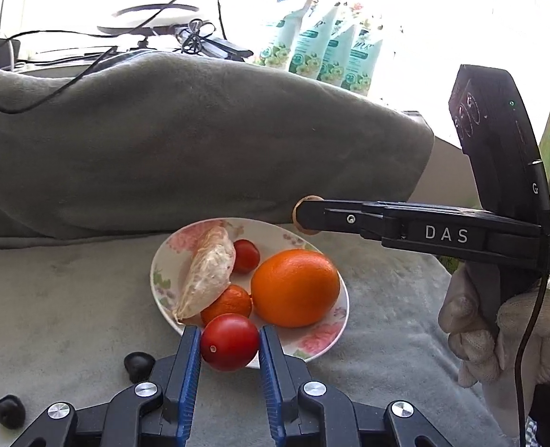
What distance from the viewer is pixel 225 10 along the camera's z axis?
1.573ft

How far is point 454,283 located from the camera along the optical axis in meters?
0.156

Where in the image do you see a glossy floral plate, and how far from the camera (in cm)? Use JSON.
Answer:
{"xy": [323, 340], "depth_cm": 21.8}

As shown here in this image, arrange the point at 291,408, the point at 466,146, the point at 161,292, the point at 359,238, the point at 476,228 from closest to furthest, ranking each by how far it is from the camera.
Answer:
the point at 291,408
the point at 476,228
the point at 466,146
the point at 161,292
the point at 359,238

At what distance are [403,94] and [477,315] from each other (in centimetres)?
157.0

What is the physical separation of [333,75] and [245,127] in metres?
0.330

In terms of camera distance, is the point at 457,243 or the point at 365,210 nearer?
the point at 457,243

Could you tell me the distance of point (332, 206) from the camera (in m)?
0.174

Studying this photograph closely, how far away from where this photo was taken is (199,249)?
22.3 centimetres

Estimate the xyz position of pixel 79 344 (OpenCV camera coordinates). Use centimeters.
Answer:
(-14.9, 9.1, 17.3)

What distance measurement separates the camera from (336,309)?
25.1 cm

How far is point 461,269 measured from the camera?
0.157 m

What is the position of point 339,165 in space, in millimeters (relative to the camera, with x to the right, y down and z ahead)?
(90, -81, 395)

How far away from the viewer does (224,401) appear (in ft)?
0.576

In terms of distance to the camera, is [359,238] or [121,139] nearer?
[121,139]

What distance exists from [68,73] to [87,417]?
0.870 feet

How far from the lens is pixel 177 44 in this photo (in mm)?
384

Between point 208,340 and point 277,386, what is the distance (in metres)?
0.039
